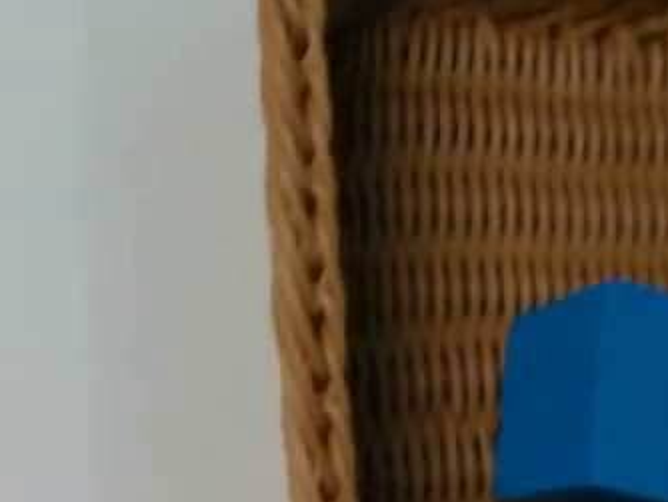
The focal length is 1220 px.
The surface at column 103, row 497 lies at roughly 32.4 cm from the camera.
The blue cube at pixel column 639, row 403 lies at roughly 31.0 cm from the camera.
The range from the camera to the surface at column 381, row 233 is 35.6 cm.
Along the camera's viewing axis, the surface at column 59, row 415 is 32.5 cm out.
